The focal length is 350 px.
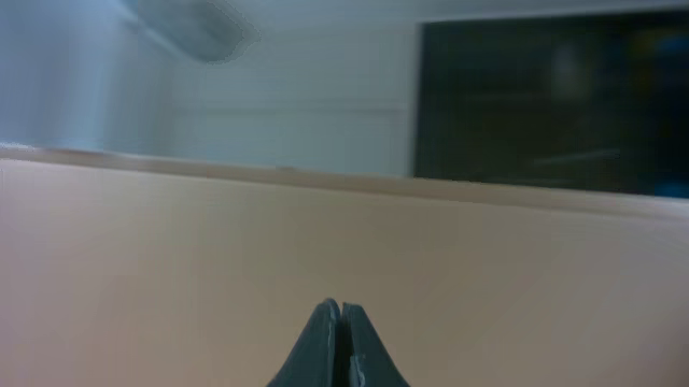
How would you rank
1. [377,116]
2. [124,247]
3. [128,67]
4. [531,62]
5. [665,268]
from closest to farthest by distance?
1. [665,268]
2. [124,247]
3. [377,116]
4. [128,67]
5. [531,62]

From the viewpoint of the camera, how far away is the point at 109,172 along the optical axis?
2.296ft

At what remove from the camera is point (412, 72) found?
3.628 ft

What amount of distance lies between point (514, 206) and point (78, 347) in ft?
2.761

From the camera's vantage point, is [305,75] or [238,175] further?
[305,75]

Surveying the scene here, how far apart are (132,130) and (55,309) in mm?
679

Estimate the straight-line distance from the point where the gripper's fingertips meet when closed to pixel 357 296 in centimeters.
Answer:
50.6

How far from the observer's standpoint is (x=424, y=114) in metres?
1.319

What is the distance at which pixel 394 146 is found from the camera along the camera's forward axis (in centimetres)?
108.0

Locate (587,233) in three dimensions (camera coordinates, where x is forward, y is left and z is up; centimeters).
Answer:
(52.1, -37.1, -6.2)

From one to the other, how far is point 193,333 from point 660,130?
156.8cm

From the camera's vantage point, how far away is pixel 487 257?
1.788 feet

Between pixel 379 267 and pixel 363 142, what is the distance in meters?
0.582

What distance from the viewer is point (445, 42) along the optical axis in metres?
1.333

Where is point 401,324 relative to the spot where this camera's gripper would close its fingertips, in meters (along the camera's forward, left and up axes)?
(0.467, -0.097, -0.177)

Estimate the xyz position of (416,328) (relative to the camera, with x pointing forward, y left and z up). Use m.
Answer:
(0.556, -0.120, -0.217)

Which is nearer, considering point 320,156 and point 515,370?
point 515,370

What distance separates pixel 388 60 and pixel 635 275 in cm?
86.4

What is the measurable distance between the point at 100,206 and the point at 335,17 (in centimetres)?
89.2

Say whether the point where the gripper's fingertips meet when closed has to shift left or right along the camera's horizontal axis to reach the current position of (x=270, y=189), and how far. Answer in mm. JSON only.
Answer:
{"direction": "left", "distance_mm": 126}

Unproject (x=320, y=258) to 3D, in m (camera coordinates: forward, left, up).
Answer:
(0.600, 0.035, -0.113)

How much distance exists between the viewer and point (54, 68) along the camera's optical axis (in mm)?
1071

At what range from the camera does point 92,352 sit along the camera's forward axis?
2.181ft

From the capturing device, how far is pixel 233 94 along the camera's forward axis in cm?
117.1

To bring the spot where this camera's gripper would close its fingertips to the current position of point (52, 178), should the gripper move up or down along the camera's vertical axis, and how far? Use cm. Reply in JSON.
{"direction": "up", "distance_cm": 6.4}

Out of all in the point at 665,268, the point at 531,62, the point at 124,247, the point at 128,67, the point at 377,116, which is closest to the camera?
the point at 665,268

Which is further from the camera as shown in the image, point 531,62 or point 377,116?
point 531,62
